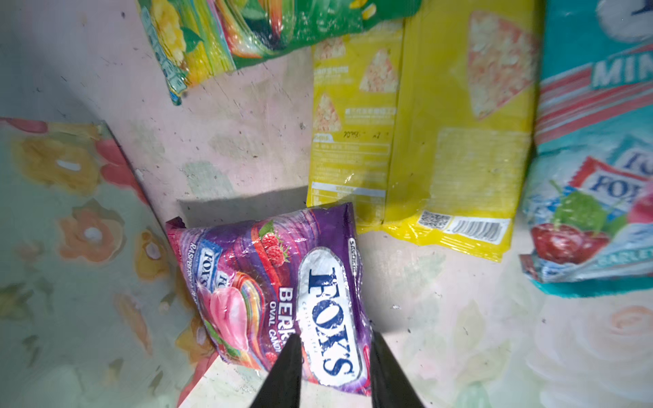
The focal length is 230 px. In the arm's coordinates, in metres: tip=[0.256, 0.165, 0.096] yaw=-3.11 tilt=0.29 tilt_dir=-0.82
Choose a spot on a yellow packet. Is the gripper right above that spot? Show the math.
Yellow packet: pixel (441, 158)
Where the gripper would land: (341, 300)
Offset right in the image ≈ 0.047 m
Offset up in the image ≈ 0.068 m
Image right, in the arm's axes = (cos(yaw), sin(yaw)) = (cos(-3.11), sin(-3.11)) = (-1.000, -0.032)
Image up, in the arm's axes = (-sin(yaw), cos(yaw)) = (0.032, -1.000)
Move = offset right × image right + offset up × image up = 0.047 × (-1.000, -0.032) + 0.068 × (0.032, -1.000) = (-0.045, -0.070) m
Target = tip + move = (0.256, 0.165) + (-0.045, -0.070) = (0.211, 0.095) m
Distance to move = √((-0.045)² + (-0.070)²) = 0.083 m
Lined up (within 0.02 m)? 0.083 ≥ 0.02, so no
